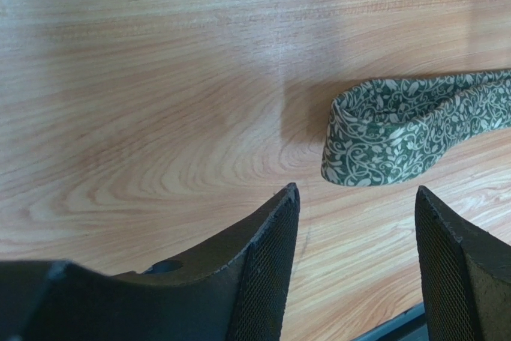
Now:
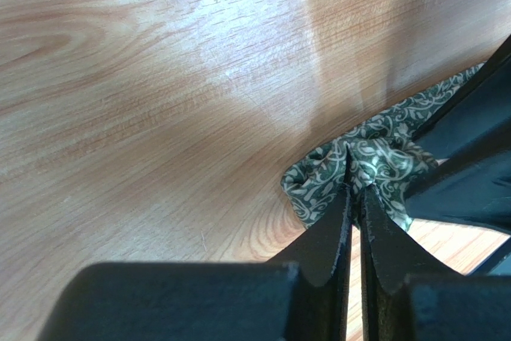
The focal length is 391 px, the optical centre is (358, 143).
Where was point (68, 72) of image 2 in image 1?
out of view
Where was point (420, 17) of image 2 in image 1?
[482, 5]
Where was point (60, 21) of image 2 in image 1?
out of view
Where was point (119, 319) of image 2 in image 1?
on the gripper
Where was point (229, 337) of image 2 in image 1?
on the gripper
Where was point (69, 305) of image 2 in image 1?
on the gripper
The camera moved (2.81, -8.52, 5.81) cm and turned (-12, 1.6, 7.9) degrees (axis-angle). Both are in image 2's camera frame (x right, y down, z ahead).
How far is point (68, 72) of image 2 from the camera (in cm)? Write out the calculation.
Same point in image 1: out of view, so can't triangulate
Depth: about 8.4 cm
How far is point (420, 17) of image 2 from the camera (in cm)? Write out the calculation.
Same point in image 1: (482, 5)
Lens distortion: small
Corrected for the turn = (482, 5) rotated by (12, -1.6, -7.9) degrees = (455, -112)
Parallax in y = -112 - 17 = -129 px
Pixels from centre = -112 - 143 = -255 px
Depth = (focal length * move down - pixels from centre * move ahead) / parallax = (391 * (-8.52) - (-255) * 5.81) / (-129) = (-3331.32 - (-1481.55)) / (-129) = -1849.77 / (-129) = 14.3 cm
